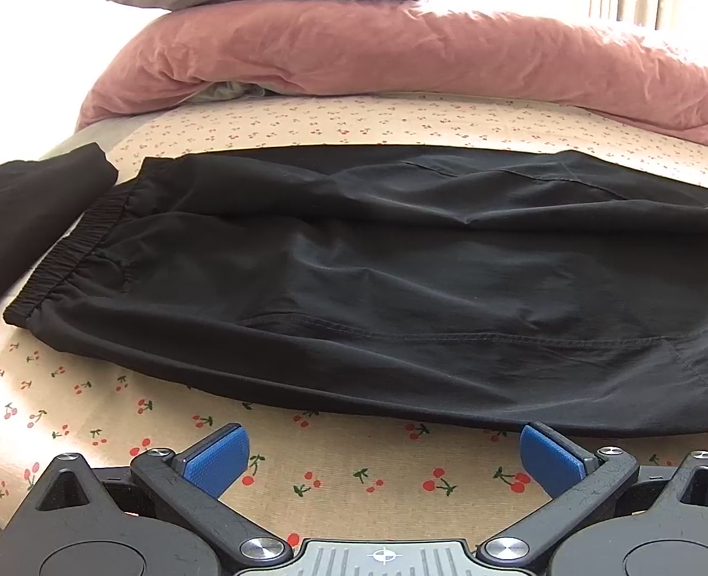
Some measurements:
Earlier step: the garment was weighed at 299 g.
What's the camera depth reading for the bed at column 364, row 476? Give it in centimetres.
17.7
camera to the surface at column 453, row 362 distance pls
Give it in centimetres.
21.6
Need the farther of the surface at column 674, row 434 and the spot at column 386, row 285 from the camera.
spot at column 386, row 285
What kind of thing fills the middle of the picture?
a black garment
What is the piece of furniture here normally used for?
sleeping on
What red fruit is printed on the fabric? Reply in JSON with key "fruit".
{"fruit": "cherry"}
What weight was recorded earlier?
299 g
